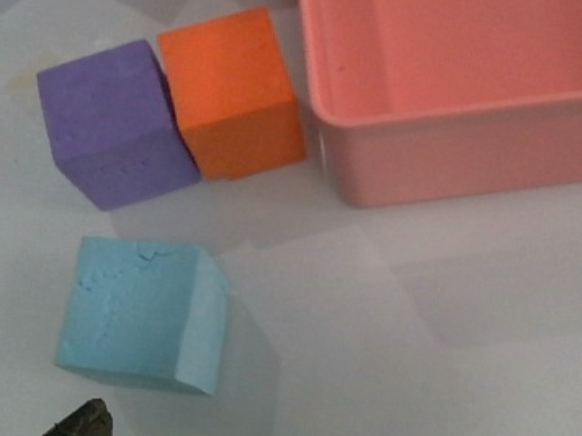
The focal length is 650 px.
Operator: What's the depth of the point at x=432, y=121 in this frame?
Options: 23 inches | 11 inches
Robot: 11 inches
Operator: What's the depth of the point at x=487, y=235 in this frame?
Options: 8 inches | 5 inches | 14 inches | 23 inches
Robot: 14 inches
Operator: What's the depth of the point at x=335, y=20 in this frame?
Options: 65 inches | 8 inches | 32 inches | 16 inches
Robot: 16 inches
Operator: What's the depth of the point at x=504, y=355 in this frame?
Options: 13 inches | 19 inches | 27 inches | 40 inches
Robot: 13 inches
Operator: What's the depth of the point at x=355, y=333 in this frame?
Options: 21 inches | 13 inches
Robot: 13 inches
Operator: What's the depth of the point at x=76, y=240 in this frame?
Options: 8 inches | 15 inches
Robot: 15 inches
